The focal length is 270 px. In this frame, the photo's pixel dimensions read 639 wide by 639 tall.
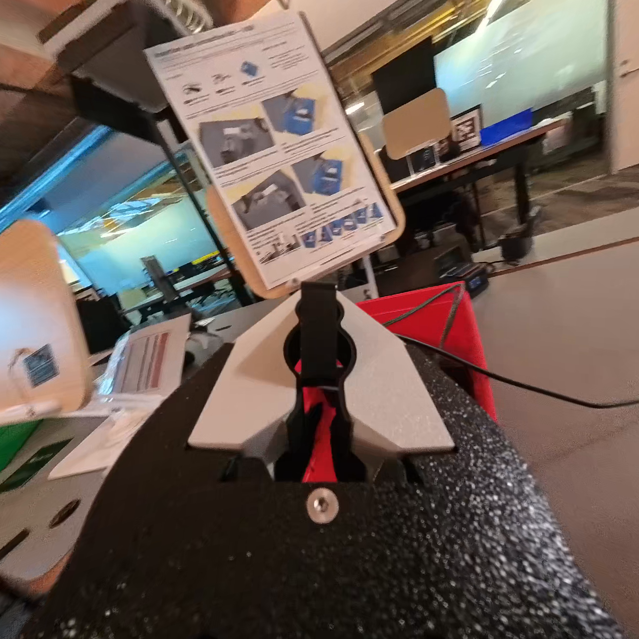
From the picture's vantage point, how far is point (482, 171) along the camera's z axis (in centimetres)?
150.9

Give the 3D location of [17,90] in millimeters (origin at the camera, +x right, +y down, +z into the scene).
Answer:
(-3036, -2309, 2698)

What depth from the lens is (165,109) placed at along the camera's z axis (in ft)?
2.248

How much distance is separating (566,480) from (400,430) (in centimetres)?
26.3

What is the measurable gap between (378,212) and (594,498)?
1.586 ft

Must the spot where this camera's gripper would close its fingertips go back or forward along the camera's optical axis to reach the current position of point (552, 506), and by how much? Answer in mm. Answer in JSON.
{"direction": "forward", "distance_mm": 59}

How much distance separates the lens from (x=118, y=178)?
14.256 ft

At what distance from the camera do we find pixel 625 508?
0.195 m

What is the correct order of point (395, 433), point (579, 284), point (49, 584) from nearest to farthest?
point (395, 433)
point (49, 584)
point (579, 284)

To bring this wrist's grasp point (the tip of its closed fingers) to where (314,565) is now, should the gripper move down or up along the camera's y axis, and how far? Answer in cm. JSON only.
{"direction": "down", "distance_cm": 5.4}

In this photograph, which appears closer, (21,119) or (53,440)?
(53,440)

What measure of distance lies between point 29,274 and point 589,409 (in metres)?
0.632

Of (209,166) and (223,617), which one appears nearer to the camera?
(223,617)

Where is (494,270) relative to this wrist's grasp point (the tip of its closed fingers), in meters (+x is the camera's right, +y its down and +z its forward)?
(0.382, -0.091, 0.434)

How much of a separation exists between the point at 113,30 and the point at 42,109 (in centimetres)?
517.9

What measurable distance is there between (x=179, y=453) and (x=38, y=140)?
656.8 cm

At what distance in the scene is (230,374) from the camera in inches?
3.24

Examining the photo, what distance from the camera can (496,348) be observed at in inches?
15.06

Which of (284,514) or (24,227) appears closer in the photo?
(284,514)

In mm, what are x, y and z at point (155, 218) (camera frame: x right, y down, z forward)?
(-2887, -1781, 4712)

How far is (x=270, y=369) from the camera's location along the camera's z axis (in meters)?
0.085

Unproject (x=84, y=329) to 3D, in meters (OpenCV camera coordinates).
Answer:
(-1.599, 0.069, 1.826)

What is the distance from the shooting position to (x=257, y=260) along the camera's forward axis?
1.587 ft

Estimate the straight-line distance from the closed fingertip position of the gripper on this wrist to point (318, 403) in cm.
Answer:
24.8

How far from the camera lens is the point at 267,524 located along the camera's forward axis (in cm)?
4.7

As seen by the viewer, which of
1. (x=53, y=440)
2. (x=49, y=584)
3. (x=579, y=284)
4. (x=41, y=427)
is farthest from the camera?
(x=41, y=427)

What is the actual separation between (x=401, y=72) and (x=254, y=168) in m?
1.327
